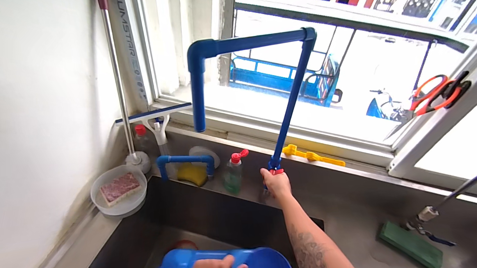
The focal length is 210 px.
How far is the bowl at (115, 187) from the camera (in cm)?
64.6
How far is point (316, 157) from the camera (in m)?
0.653
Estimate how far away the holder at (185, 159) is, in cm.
70.1
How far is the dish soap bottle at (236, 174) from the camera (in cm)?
69.3
